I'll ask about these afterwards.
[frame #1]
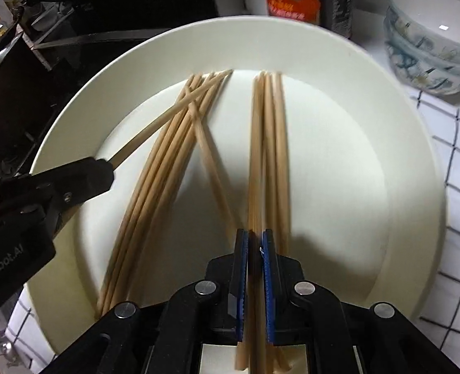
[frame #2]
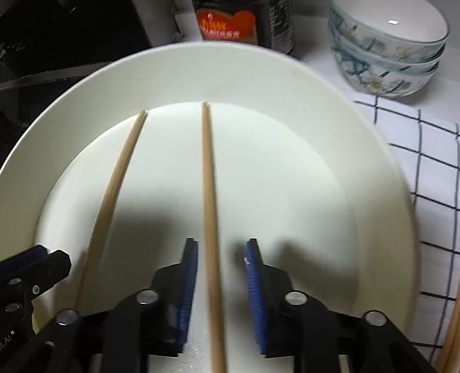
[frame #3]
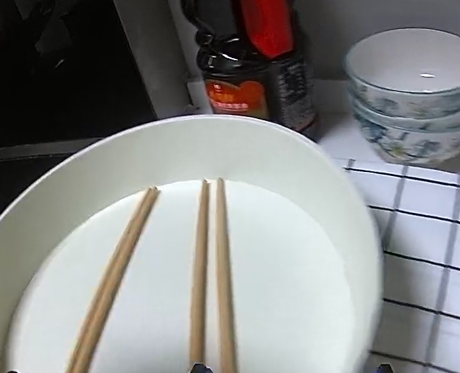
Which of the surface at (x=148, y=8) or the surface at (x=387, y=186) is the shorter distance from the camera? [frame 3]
surface at (x=387, y=186)
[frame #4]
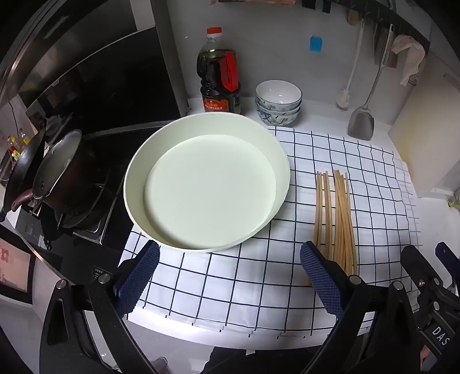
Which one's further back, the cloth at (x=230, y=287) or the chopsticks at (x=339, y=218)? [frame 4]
chopsticks
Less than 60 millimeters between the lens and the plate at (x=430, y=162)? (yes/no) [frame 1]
no
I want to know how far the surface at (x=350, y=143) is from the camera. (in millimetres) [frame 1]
176
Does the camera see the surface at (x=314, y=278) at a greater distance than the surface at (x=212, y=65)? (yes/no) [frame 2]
no
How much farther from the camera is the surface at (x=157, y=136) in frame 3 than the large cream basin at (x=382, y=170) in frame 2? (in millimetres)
210
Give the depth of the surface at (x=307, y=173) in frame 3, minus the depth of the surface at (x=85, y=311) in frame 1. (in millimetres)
105
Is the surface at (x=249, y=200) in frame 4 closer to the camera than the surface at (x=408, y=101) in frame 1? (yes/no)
no
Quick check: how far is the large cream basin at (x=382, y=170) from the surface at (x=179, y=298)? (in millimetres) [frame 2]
112
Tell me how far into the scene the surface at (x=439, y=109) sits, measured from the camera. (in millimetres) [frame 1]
181
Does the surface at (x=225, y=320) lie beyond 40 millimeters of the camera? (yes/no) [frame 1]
yes
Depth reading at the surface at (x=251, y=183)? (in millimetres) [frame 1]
174
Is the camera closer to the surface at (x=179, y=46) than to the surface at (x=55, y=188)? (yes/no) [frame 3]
no
